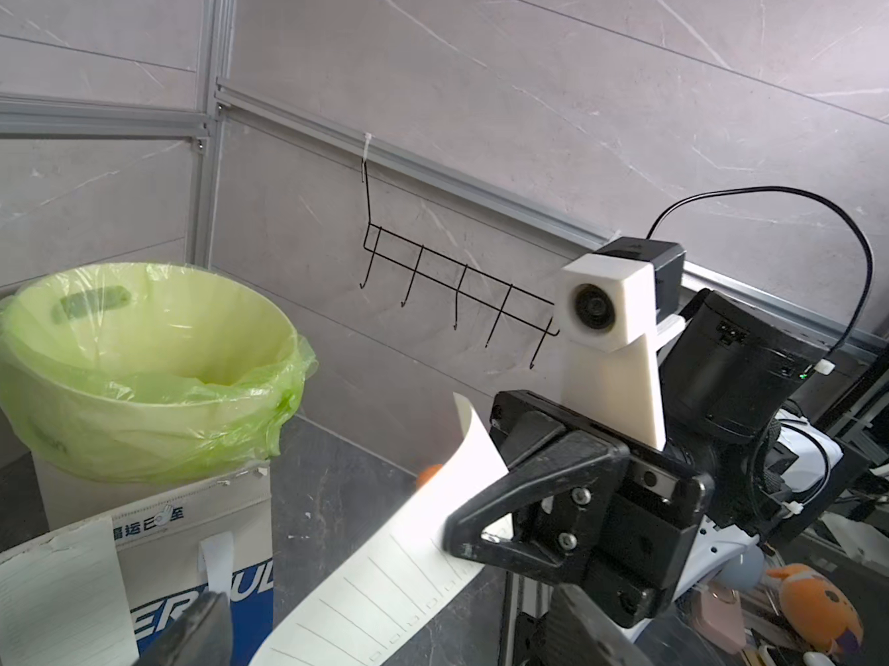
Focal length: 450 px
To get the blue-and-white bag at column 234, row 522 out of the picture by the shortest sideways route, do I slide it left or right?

Left.

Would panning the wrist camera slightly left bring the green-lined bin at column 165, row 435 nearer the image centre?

Yes.

